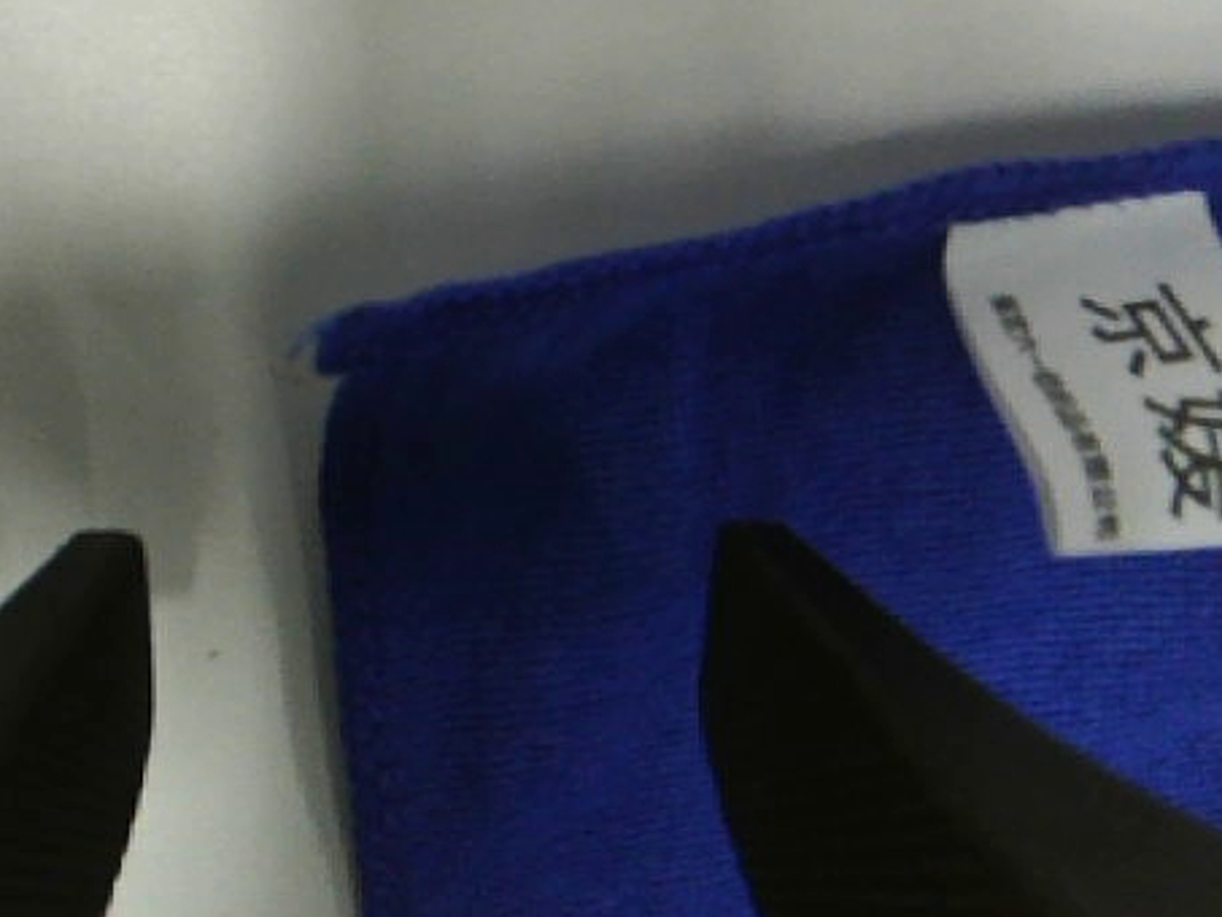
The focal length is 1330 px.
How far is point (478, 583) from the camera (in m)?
0.143
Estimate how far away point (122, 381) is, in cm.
13.6
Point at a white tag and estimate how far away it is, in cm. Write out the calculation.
Pixel: (1128, 376)
Edges: (1101, 204), (1155, 551)
Size in pixels = sqrt((1155 - 1101)^2 + (551 - 204)^2) = 351 px
Actual size ≈ 3.5 cm
Distance from the camera = focal length * actual size / size in pixels = 1330 * 3.5 / 351 = 13.3 cm
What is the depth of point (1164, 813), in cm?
7.5
